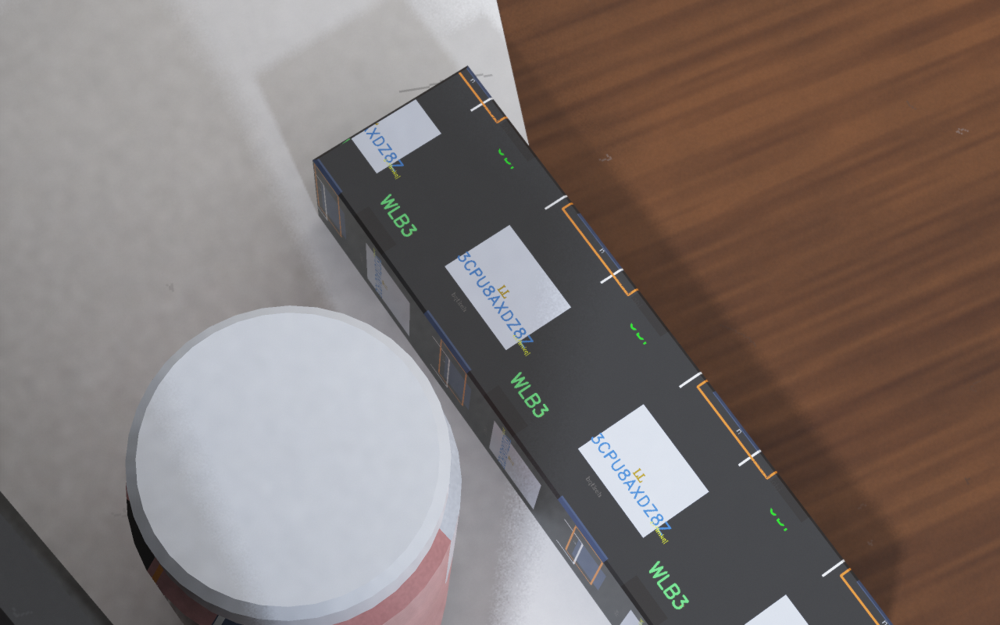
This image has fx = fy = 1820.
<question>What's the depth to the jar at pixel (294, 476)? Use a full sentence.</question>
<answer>The camera depth at the jar at pixel (294, 476) is 30.9 centimeters.</answer>
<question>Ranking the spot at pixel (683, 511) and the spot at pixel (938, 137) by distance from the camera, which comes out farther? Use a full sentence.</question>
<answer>Measured from the camera, the farther of the spot at pixel (683, 511) and the spot at pixel (938, 137) is the spot at pixel (938, 137).</answer>
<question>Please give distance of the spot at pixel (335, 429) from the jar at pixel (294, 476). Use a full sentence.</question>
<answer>The jar at pixel (294, 476) lies at a distance from the spot at pixel (335, 429) of about 1.1 centimeters.</answer>
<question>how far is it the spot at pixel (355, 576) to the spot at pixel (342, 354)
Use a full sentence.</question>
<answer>The distance from the spot at pixel (355, 576) to the spot at pixel (342, 354) is 3.9 centimeters.</answer>
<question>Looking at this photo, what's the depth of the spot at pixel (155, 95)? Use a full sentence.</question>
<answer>The depth of the spot at pixel (155, 95) is 46.7 centimeters.</answer>
